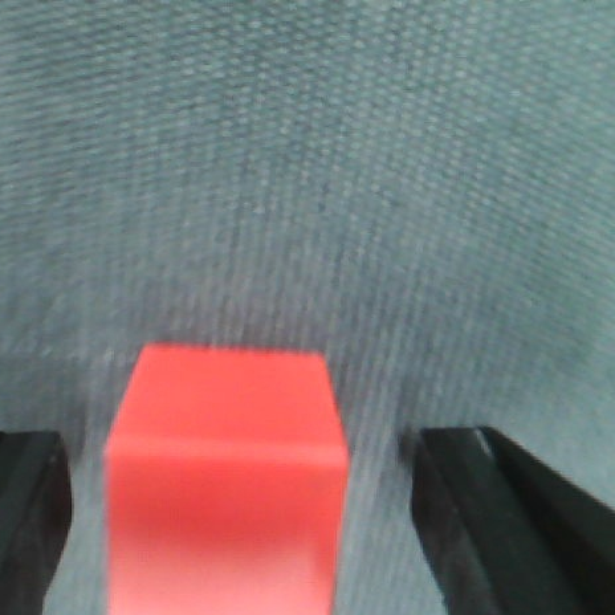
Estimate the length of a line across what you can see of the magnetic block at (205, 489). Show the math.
Actual size ≈ 3.3 cm
Opposite edges: (106, 489), (345, 489)
Apparent size = 345 − 106 = 239 px
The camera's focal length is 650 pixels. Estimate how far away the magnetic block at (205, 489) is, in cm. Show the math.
Depth = focal length × actual size ÷ apparent size = 650 × 3.3 ÷ 239 = 9.0 cm
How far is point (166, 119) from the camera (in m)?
0.100
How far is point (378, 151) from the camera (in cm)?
10.1
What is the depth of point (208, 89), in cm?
9.9
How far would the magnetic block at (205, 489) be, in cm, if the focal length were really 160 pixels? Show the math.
Depth = focal length × actual size ÷ apparent size = 160 × 3.3 ÷ 239 = 2.2 cm
